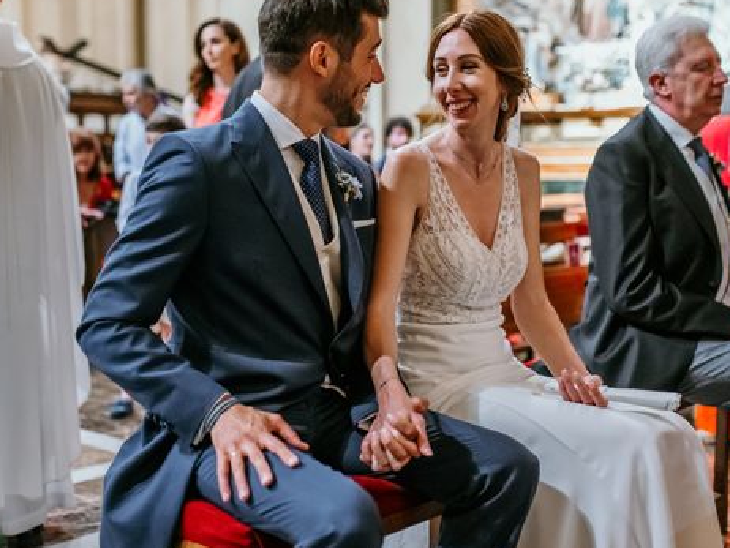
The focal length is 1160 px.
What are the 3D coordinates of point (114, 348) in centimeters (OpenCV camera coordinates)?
(-48, 14, 221)

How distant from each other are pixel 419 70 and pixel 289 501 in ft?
26.2

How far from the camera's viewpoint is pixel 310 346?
94.5 inches

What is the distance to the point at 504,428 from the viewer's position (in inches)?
107

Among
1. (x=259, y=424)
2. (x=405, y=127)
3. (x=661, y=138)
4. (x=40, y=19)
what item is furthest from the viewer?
(x=40, y=19)

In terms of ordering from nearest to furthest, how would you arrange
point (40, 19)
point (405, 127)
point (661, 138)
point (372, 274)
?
1. point (372, 274)
2. point (661, 138)
3. point (405, 127)
4. point (40, 19)

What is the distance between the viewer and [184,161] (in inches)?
89.5

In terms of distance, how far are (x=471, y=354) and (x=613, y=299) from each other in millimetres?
724

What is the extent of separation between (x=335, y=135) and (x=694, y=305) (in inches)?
127

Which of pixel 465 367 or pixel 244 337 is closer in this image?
pixel 244 337

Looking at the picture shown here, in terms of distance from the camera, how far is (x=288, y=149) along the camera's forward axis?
2.47 metres

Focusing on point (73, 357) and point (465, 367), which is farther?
point (73, 357)

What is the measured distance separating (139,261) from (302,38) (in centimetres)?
58

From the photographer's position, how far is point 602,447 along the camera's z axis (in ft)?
8.48

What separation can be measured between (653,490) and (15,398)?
2092 millimetres

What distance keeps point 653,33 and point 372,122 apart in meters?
6.50

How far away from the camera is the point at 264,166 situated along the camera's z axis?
2359mm

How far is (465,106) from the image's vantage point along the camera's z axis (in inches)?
114

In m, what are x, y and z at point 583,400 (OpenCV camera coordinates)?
(0.51, 0.30, 2.72)

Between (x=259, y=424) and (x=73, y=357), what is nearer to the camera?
(x=259, y=424)

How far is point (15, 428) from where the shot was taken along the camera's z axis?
3671 millimetres

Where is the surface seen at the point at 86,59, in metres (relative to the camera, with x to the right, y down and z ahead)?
(-2.81, -2.16, 11.66)

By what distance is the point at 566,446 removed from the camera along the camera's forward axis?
2.62 m
